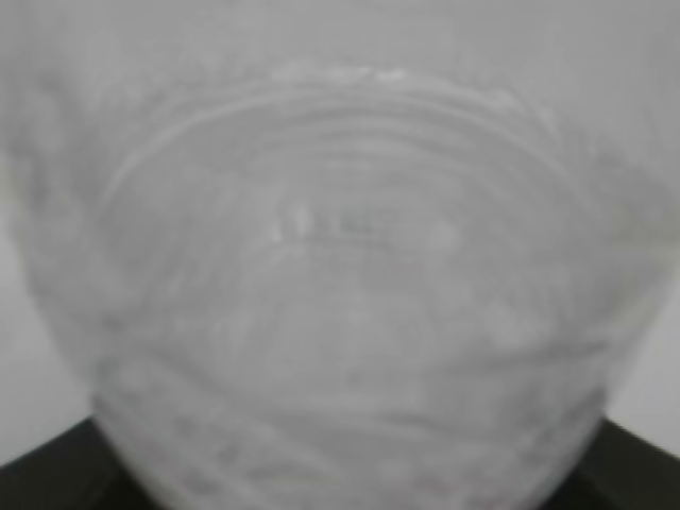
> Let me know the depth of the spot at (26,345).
It's 0.350 m away.
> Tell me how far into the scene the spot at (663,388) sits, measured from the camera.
I'd say 0.322 m.
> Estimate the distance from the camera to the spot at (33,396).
Looks like 0.317 m.
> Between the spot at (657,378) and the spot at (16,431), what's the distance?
Just about 0.382 m.
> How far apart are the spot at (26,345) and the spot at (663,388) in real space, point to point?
roughly 0.409 m
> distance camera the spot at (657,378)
Depth: 0.328 m.
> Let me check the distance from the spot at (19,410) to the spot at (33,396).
My estimate is 0.011 m.
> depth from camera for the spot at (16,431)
It's about 0.296 m away.
